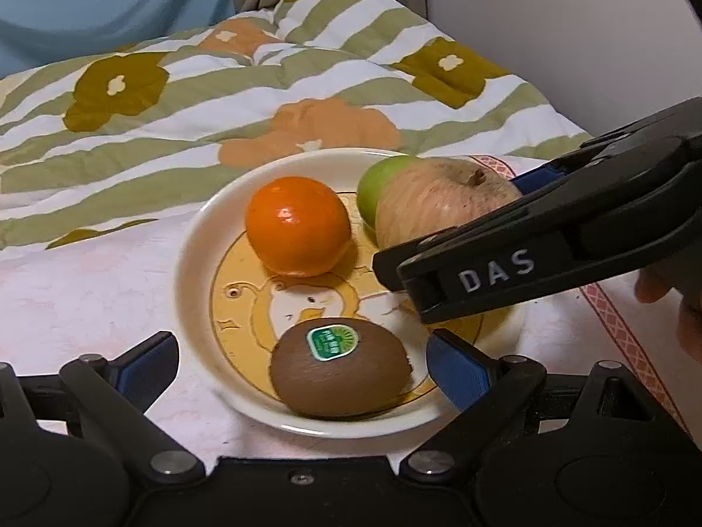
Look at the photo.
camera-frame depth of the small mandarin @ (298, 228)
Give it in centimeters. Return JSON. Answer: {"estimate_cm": 23.5}
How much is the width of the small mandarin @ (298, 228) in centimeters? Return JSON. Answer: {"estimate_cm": 5.9}
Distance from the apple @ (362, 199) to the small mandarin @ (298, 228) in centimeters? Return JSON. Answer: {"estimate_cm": 5.0}
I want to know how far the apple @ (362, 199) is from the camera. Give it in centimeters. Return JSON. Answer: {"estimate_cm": 26.0}
